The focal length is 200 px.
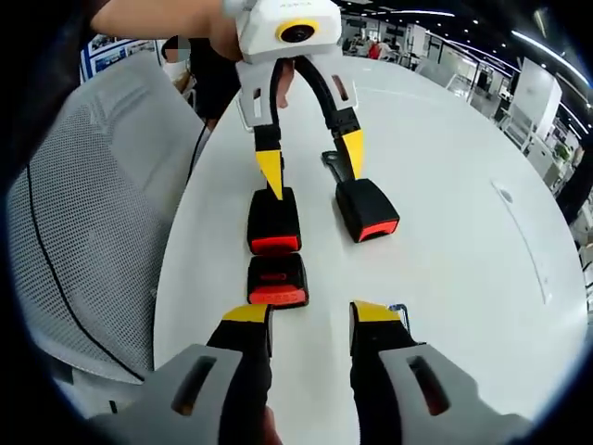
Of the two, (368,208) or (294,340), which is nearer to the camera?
(294,340)

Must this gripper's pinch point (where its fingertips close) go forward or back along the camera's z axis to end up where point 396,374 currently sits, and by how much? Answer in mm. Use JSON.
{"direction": "back", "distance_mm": 79}

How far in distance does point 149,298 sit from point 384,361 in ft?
0.804

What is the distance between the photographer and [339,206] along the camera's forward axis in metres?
0.225

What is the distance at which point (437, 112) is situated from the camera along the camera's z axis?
46.0 centimetres

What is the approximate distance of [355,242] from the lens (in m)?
0.202

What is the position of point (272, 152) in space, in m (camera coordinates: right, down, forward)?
(-0.026, -0.061, 0.164)

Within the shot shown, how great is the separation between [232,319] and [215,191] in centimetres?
21.3

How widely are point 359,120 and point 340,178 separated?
8.23 inches

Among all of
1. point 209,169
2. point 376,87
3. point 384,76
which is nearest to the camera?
point 209,169

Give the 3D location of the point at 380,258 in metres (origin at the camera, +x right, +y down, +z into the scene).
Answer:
(0.083, 0.039, 0.198)

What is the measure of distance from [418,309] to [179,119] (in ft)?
1.501

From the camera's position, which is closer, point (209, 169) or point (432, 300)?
point (432, 300)

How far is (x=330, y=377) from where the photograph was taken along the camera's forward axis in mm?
129

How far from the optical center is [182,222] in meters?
0.224

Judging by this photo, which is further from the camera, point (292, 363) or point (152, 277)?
point (152, 277)

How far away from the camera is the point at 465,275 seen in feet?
0.583

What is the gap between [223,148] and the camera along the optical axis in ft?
1.049

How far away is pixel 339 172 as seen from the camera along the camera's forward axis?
264 millimetres

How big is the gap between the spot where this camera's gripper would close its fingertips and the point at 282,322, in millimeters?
50

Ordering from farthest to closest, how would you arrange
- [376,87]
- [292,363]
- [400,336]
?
[376,87], [292,363], [400,336]

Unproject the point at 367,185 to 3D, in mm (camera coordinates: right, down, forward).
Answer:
(73, -41, 214)

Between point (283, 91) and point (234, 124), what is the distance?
24.7 centimetres

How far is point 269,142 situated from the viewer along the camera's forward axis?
16.0cm

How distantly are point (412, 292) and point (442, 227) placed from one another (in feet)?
0.367

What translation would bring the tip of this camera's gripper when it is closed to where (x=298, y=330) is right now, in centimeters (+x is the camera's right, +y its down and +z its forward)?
(-0.8, 3.4, 3.0)

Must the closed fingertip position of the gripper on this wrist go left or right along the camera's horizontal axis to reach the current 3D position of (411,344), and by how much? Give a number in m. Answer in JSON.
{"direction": "right", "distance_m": 0.041}
